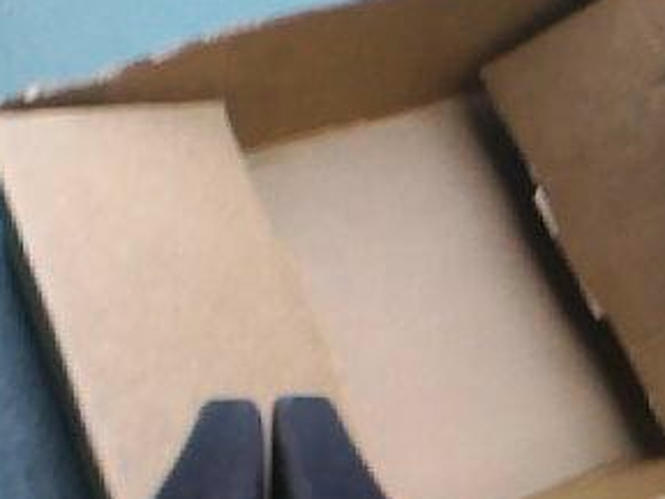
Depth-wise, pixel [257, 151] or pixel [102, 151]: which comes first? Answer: Pixel [102, 151].
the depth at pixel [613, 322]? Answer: About 46.5 centimetres.
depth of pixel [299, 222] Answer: About 47.9 centimetres.
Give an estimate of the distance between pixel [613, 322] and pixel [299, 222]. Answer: About 13.2 centimetres.
